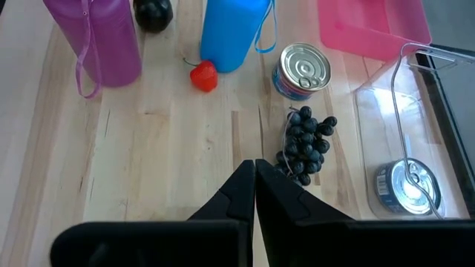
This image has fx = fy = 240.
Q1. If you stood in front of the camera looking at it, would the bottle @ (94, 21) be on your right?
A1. Yes.

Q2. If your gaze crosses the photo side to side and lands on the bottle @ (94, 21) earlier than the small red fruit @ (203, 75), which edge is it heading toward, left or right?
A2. Right.

